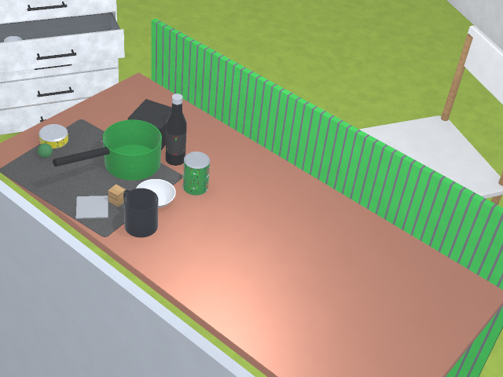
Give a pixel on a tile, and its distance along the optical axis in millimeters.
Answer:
(92, 207), 2139 millimeters

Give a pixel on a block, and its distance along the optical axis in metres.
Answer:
(116, 195), 2.130 metres

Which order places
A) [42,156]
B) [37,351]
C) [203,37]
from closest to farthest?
[37,351], [42,156], [203,37]

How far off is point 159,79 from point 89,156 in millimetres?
657

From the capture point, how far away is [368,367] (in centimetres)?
182.8

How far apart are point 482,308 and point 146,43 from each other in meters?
2.51

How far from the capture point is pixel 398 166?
2184 millimetres

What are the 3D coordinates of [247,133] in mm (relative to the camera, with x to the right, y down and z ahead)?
(-12, -183, 2547)

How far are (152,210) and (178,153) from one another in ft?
1.01

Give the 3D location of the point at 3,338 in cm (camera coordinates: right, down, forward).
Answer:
(-60.9, 36.8, 189.0)

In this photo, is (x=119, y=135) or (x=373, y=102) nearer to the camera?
(x=119, y=135)

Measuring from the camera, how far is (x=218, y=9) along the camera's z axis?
14.108 ft

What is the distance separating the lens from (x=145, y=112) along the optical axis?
2.35 meters

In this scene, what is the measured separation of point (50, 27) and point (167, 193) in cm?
126.5

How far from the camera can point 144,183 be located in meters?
2.20

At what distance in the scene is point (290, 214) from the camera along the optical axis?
2198 millimetres

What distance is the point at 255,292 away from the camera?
1.97 metres

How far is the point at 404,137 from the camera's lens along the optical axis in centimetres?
280.0

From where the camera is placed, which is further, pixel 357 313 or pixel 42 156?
pixel 42 156
